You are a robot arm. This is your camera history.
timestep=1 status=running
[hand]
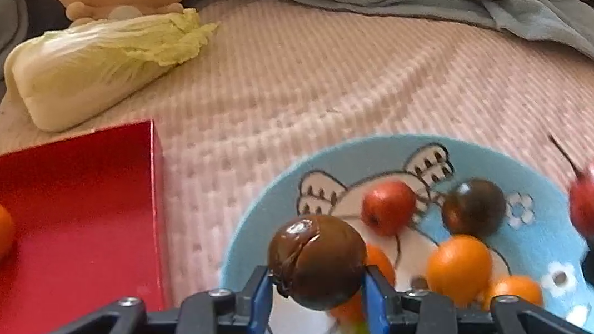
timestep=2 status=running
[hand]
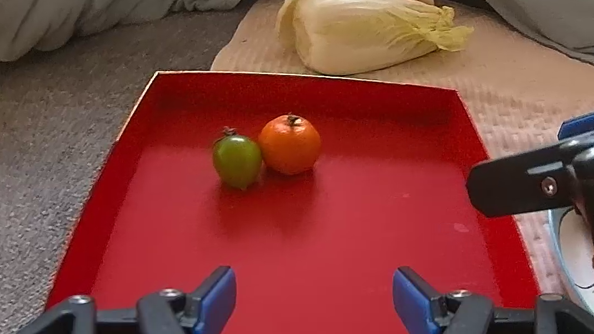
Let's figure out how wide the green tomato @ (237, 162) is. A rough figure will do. 0.03 metres.
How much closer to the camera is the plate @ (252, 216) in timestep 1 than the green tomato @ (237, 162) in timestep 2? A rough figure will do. 0.04 metres.
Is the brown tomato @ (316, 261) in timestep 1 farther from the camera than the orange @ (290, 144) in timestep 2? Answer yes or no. No.
